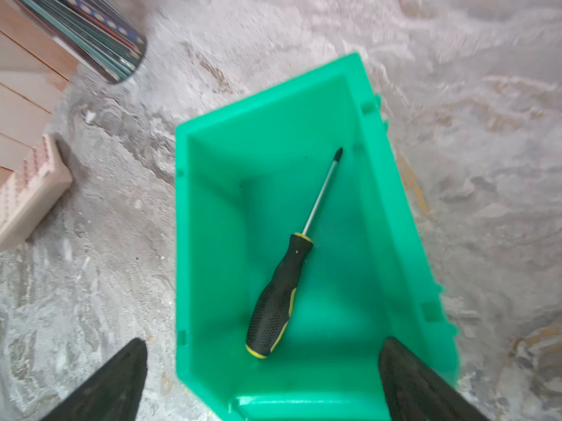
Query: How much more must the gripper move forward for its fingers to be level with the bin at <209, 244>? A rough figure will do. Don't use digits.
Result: three inches
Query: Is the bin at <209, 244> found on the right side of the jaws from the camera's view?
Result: no
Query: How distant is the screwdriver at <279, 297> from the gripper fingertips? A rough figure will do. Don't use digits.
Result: three inches
